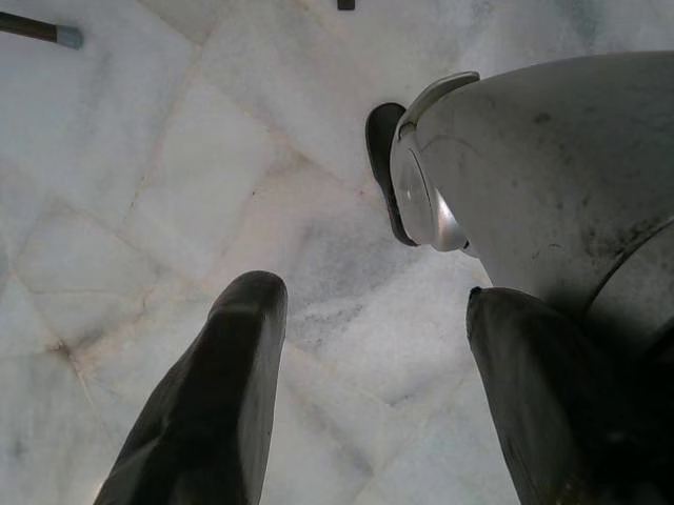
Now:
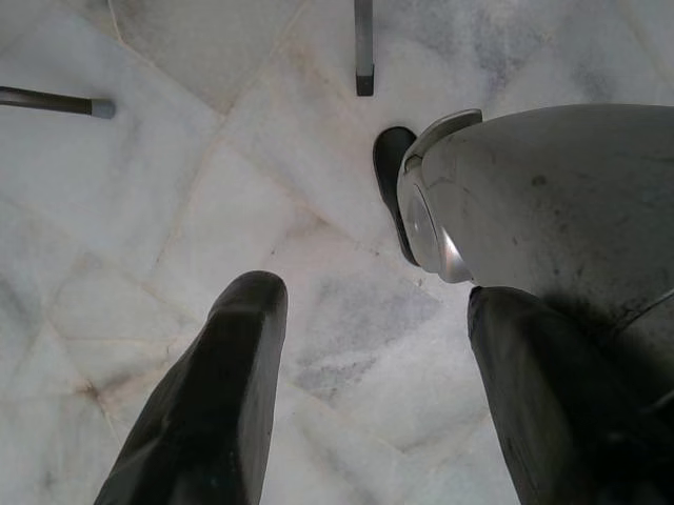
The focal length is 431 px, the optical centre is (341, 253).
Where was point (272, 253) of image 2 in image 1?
[253, 193]
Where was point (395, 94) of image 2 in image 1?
[378, 21]
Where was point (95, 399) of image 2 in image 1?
[67, 358]
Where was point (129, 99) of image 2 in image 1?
[97, 28]
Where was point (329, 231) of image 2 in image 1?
[311, 170]
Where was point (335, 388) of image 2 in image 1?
[320, 339]
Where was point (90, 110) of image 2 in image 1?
[54, 38]
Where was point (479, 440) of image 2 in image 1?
[470, 390]
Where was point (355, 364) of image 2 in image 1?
[340, 312]
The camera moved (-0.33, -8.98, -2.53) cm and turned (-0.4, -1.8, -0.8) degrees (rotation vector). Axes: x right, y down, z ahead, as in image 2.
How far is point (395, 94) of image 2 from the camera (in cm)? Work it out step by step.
Match in image 1: (378, 21)
Lens distortion: small
Corrected for the turn = (378, 21) rotated by (0.4, 1.8, 0.8) degrees = (395, 17)
Parallax in y = 17 − 94 = -77 px
Pixels from centre = 17 − 253 = -236 px
Depth = (focal length × move down − pixels from centre × move ahead) ÷ parallax = (431 × (-8.98) − (-236) × (-2.53)) ÷ (-77) = (-3870.38 − 597.08) ÷ (-77) = -4467.46 ÷ (-77) = 58.0 cm
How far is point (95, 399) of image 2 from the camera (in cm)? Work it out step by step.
Match in image 1: (67, 358)
Lens distortion: small
Corrected for the turn = (67, 358) rotated by (0.4, 1.8, 0.8) degrees = (85, 349)
Parallax in y = 349 − 399 = -50 px
Pixels from centre = 349 − 253 = 96 px
Depth = (focal length × move down − pixels from centre × move ahead) ÷ parallax = (431 × (-8.98) − 96 × (-2.53)) ÷ (-50) = (-3870.38 − (-242.88)) ÷ (-50) = -3627.5 ÷ (-50) = 72.5 cm
